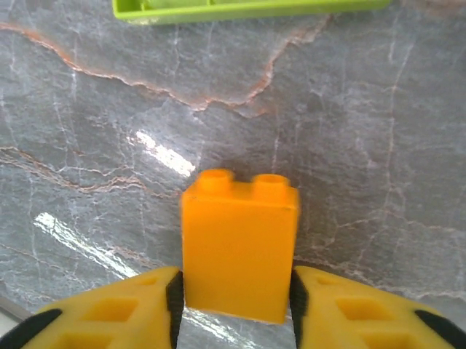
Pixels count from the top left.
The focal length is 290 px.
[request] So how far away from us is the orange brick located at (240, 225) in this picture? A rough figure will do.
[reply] Somewhere near 78 millimeters.
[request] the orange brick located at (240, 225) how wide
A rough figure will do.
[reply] Around 31 millimeters, I'd say.
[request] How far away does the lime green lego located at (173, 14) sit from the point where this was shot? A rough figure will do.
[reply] Roughly 68 millimeters.
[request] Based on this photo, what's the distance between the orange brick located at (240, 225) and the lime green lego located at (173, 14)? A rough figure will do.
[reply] That's roughly 56 millimeters.
